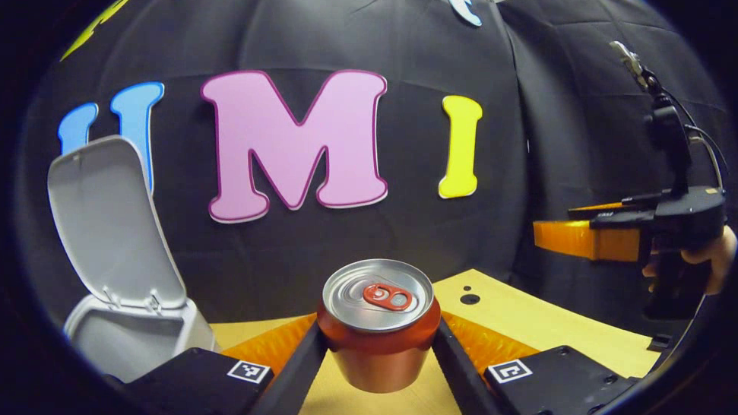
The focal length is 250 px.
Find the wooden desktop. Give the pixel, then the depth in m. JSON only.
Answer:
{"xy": [547, 324], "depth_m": 0.424}

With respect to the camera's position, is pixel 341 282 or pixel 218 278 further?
pixel 218 278

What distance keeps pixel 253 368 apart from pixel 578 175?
934 millimetres

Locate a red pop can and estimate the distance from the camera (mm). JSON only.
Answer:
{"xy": [378, 327], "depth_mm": 92}

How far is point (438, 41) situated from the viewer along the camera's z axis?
1.526 feet

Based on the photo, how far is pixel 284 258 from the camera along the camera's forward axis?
476 mm

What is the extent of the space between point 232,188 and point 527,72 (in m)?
0.968

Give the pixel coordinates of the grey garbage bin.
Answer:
(114, 327)

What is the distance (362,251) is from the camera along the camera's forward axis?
0.546m

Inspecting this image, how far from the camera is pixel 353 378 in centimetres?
11.5

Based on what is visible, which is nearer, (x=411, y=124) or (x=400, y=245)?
(x=411, y=124)

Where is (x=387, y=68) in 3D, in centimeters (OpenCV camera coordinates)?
(3.6, -33.9, 44.0)

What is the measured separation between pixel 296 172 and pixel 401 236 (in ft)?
0.979

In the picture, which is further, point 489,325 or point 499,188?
point 499,188

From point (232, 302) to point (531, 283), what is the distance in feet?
3.267

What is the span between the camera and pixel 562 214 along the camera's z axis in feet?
2.124

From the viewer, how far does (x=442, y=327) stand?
11.1cm

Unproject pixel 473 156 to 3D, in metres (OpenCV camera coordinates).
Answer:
(0.279, -0.153, 0.592)

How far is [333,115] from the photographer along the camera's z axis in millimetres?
426

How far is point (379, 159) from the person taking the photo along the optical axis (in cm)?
49.1
